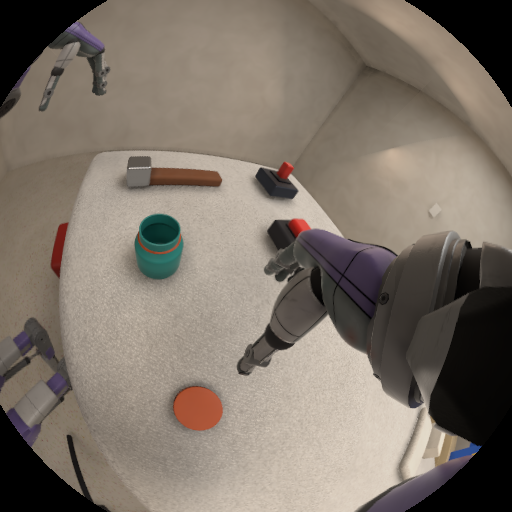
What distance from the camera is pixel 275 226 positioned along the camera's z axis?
44.2cm

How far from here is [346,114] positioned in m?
2.18

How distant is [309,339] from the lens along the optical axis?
34.6 cm

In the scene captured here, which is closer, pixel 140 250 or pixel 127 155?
pixel 140 250

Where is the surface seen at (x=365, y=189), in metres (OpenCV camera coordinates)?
(1.742, -1.058, 2.330)

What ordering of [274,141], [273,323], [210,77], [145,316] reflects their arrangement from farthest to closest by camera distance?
[274,141]
[210,77]
[145,316]
[273,323]

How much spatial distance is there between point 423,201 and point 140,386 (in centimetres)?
304.4

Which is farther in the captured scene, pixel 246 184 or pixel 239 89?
pixel 239 89

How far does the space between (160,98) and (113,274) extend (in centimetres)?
236.5

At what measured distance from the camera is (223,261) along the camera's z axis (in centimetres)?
36.7

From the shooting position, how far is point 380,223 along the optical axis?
2238mm

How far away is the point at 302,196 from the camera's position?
787mm

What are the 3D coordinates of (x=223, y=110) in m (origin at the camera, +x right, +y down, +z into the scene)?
(-0.445, -1.992, 1.843)

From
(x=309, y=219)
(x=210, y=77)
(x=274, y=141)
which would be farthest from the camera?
(x=274, y=141)

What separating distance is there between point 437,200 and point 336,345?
2.70 meters

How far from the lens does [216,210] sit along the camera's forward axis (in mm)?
451

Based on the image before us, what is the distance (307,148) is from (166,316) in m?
3.76

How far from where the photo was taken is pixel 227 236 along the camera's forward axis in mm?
415

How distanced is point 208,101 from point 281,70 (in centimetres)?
114.1

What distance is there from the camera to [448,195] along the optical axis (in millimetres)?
1277

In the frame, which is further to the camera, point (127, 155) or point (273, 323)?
point (127, 155)

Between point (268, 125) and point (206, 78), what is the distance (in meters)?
1.28

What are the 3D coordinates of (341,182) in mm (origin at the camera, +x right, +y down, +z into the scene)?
(1468, -1262, 2642)
